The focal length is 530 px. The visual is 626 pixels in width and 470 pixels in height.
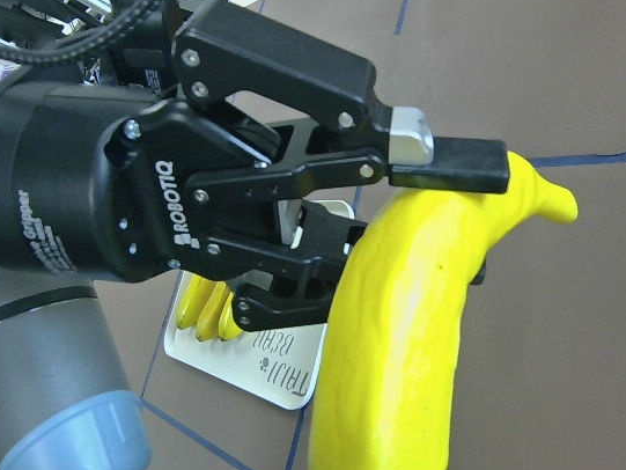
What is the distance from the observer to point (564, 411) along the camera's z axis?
430 mm

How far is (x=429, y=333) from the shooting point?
15.9 cm

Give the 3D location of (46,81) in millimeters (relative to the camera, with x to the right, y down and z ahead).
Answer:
(-103, -60, 208)

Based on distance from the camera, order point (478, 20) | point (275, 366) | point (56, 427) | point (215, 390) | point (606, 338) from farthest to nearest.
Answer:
point (215, 390), point (275, 366), point (478, 20), point (606, 338), point (56, 427)

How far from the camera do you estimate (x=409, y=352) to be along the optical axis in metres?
0.16

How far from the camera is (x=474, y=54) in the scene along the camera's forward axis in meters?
0.61

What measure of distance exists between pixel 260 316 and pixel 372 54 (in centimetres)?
60.6

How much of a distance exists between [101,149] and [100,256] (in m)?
0.04

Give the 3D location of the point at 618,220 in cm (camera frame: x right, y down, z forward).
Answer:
(25.5, -1.2, 44.2)

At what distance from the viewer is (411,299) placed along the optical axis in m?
0.16

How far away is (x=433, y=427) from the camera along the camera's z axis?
155 millimetres

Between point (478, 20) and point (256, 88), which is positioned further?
point (478, 20)

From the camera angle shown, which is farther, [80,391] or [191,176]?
[80,391]

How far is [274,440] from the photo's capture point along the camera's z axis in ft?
2.17

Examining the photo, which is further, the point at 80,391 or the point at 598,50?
the point at 598,50

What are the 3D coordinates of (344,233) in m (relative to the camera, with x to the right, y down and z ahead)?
(0.013, -0.001, 0.224)

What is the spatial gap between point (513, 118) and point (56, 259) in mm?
480

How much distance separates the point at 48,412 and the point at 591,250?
0.42 meters

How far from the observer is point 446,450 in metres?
0.16

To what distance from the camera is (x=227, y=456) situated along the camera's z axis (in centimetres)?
71.7

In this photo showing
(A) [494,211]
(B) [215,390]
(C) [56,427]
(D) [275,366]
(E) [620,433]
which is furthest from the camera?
(B) [215,390]

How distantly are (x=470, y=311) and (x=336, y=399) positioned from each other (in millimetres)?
385

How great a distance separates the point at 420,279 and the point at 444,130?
48.4cm
